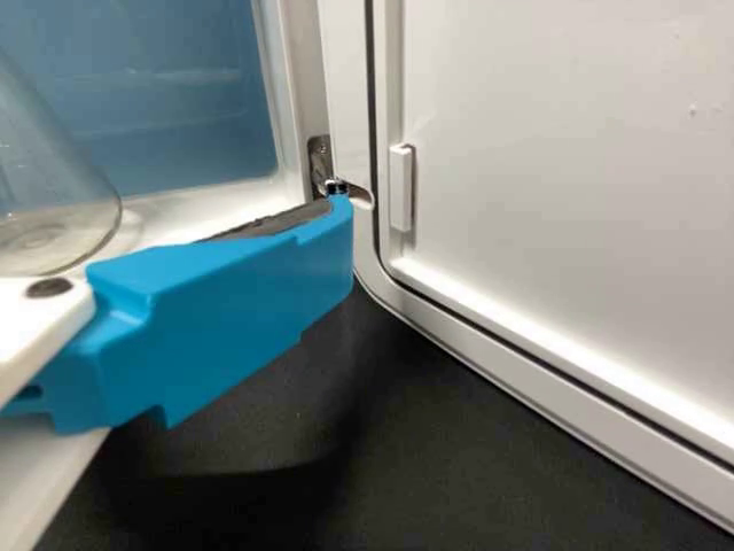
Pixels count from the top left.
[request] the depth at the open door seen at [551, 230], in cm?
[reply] 14.9
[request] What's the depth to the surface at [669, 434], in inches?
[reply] 5.5
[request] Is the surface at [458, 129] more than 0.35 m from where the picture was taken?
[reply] nope
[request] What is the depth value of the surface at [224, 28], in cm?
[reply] 26.7
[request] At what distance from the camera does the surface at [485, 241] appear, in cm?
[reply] 17.1
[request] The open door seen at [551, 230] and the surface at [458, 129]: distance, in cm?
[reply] 4.4
